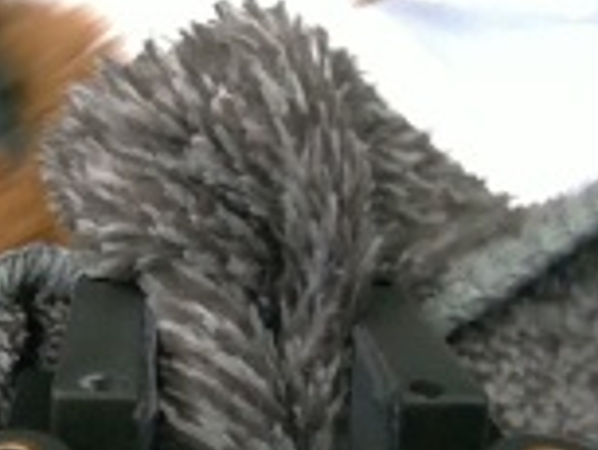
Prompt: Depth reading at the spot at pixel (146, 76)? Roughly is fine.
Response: Approx. 10 cm.

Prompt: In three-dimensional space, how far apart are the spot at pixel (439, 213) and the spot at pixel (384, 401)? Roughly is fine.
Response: Approx. 4 cm.

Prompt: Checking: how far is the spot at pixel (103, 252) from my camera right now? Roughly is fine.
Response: Approx. 9 cm.

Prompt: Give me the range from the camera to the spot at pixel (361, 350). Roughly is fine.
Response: Approx. 9 cm.

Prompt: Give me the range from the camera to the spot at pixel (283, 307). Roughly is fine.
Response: Approx. 9 cm.

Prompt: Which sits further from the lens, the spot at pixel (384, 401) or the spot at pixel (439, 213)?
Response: The spot at pixel (439, 213).

